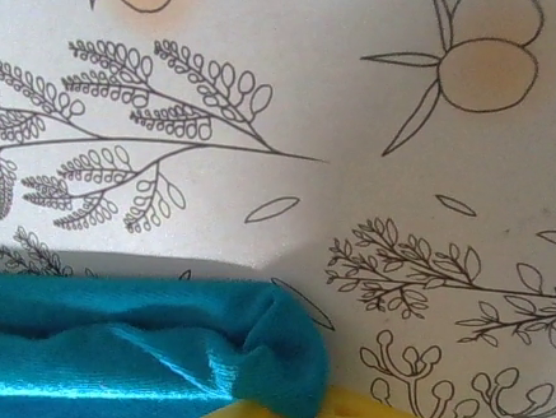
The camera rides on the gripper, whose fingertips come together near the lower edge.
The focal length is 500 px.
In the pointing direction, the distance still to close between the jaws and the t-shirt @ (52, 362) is 0.8 cm.
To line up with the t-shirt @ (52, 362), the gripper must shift left.
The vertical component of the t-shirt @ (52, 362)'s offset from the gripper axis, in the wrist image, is 0.5 cm up.
